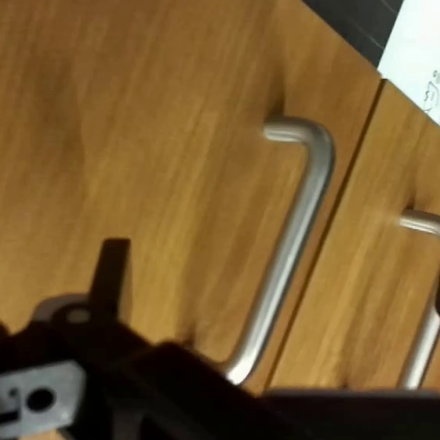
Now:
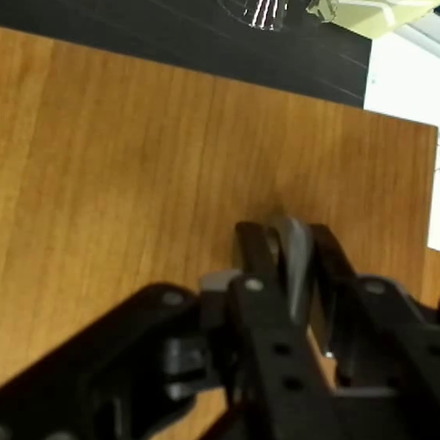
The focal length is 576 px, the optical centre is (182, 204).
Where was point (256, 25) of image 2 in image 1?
out of view
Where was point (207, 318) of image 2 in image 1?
on the gripper
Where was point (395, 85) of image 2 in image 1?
[413, 12]
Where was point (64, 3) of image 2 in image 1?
out of view
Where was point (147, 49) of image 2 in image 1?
out of view
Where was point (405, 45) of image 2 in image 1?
out of view
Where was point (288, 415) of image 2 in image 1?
on the gripper
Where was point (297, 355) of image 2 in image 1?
on the gripper
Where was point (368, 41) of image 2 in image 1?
out of view
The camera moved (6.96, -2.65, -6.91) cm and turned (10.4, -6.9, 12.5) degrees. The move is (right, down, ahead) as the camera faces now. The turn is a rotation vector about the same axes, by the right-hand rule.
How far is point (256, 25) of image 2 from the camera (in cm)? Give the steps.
In image 1: out of view, so can't triangulate
Depth ≈ 75.8 cm
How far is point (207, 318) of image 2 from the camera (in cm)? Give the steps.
In image 1: it moves with the camera, so can't triangulate
Depth ≈ 12.4 cm
